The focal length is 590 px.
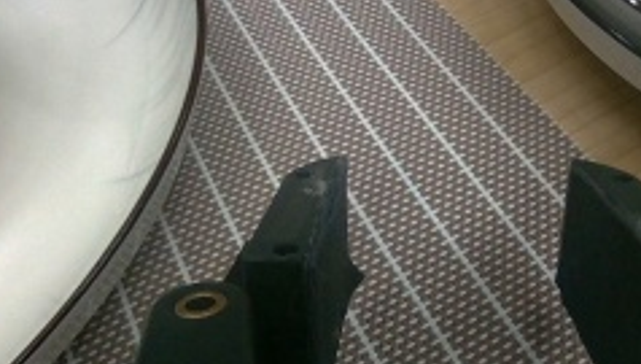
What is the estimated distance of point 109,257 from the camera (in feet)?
0.31

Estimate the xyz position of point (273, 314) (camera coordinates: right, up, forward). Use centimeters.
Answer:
(-0.5, -1.6, 7.2)

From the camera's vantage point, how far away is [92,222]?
0.414 feet

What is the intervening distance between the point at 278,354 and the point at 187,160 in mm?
80

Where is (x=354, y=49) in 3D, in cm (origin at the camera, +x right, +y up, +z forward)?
(0.9, 3.5, 15.5)

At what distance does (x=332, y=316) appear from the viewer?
0.275 ft

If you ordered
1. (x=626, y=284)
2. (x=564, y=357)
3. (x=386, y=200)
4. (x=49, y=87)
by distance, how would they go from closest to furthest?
(x=626, y=284)
(x=564, y=357)
(x=386, y=200)
(x=49, y=87)

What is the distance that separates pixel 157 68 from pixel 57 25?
42 millimetres

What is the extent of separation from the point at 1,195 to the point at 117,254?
0.05 meters

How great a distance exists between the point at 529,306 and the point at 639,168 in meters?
0.04

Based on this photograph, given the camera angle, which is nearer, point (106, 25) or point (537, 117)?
point (537, 117)

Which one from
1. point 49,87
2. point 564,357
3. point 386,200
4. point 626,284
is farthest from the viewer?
point 49,87

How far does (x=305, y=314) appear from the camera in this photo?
7.1cm

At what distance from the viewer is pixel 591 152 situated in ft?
0.41

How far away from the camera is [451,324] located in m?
0.11

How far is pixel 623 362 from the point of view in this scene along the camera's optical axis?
0.07m

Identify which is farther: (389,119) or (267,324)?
(389,119)

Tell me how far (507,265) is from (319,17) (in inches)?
3.48

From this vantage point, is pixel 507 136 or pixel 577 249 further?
pixel 507 136

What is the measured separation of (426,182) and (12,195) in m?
0.09

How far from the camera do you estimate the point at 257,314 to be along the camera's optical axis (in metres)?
0.07

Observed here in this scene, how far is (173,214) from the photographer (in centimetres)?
13.5

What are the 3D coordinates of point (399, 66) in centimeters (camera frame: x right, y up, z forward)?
(2.1, 3.0, 15.0)
